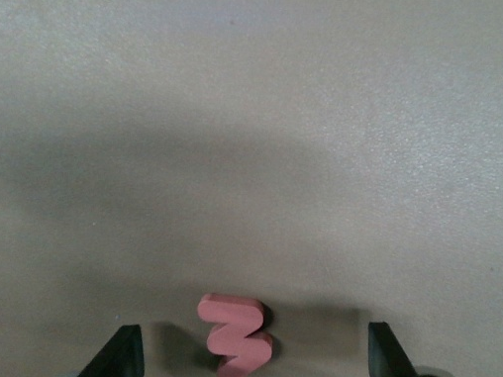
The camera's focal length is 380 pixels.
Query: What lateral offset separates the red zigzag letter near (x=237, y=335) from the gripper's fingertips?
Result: Left: 7 mm.
